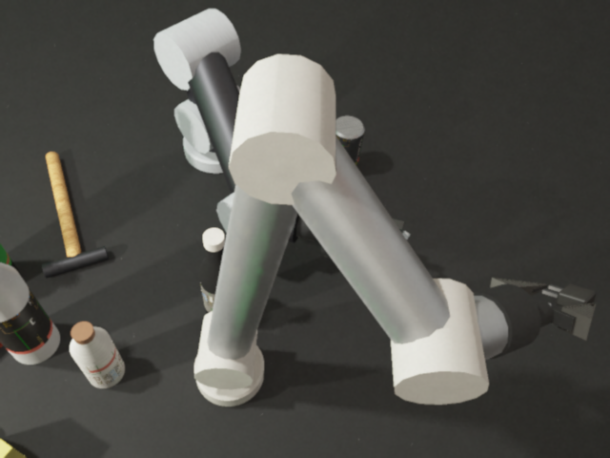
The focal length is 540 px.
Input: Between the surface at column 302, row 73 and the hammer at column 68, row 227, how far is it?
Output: 742 millimetres.
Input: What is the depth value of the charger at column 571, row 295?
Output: 639 millimetres.
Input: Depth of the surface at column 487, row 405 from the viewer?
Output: 893 millimetres.
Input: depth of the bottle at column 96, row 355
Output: 788 millimetres.
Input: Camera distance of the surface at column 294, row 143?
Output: 405 millimetres.
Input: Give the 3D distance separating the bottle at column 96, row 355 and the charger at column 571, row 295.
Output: 643 millimetres.
